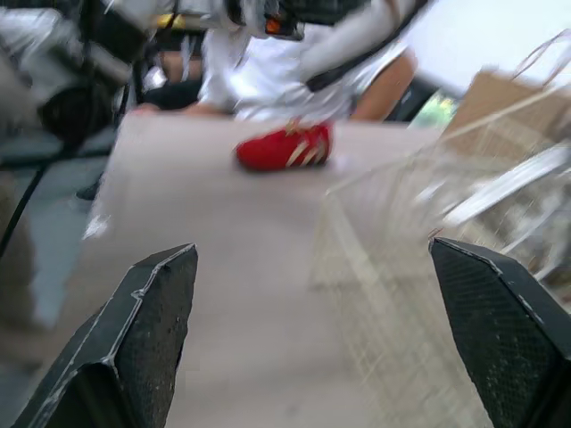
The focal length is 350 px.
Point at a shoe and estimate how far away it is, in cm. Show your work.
Location: (294, 146)
Endpoints: (235, 152), (330, 140)
Apparent size = sqrt((330 - 235)^2 + (152 - 140)^2) = 96 px
Physical size ≈ 14.3 cm
Distance from the camera = focal length * physical size / apparent size = 350 * 14.3 / 96 = 52.1 cm
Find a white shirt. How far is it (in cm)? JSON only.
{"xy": [252, 82], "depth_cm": 85.5}
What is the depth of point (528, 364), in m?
0.062
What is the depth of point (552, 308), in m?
0.063
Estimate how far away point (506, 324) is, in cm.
6.8
